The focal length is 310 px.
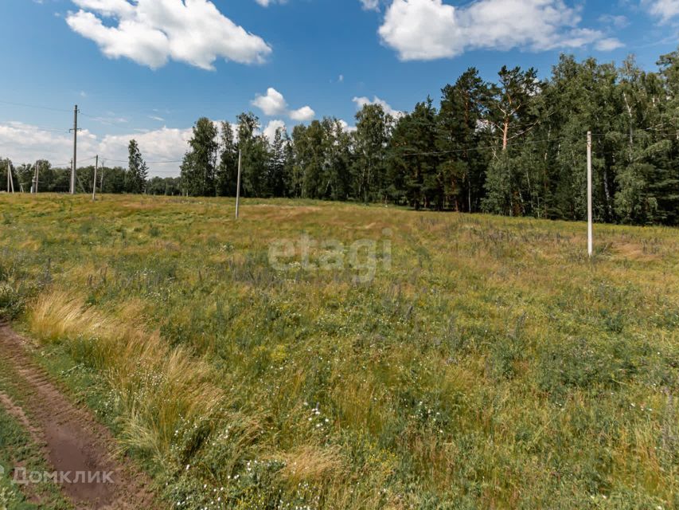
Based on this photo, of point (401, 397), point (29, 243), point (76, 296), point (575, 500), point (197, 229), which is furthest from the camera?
point (197, 229)

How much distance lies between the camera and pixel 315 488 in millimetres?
2748

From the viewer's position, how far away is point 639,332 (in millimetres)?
7333

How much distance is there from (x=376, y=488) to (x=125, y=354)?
404 cm

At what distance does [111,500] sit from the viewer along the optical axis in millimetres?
2538

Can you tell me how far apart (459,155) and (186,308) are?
4528cm

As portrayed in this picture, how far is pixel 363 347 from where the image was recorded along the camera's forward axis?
5.98 metres

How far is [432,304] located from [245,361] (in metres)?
5.49

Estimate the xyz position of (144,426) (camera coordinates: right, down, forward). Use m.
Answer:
(-2.08, 1.83, 3.21)

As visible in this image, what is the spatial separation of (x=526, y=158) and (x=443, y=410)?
42120 millimetres

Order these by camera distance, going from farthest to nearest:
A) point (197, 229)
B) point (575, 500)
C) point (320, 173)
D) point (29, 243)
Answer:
point (320, 173)
point (197, 229)
point (29, 243)
point (575, 500)

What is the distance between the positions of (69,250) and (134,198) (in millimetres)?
31259

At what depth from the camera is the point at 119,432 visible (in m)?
3.26

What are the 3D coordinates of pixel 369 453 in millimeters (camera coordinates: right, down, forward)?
(329, 2204, 3419)

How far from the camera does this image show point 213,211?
2998 centimetres

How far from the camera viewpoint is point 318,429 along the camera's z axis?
3.61 meters

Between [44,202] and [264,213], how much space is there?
22.2 meters

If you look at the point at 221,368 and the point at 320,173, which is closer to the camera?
the point at 221,368

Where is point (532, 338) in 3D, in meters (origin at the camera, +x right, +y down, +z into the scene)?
(4.14, 1.79, 6.72)

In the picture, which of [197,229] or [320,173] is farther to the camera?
[320,173]

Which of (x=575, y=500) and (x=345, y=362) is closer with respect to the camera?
(x=575, y=500)

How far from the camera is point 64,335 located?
16.6 ft

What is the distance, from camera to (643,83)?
117 feet
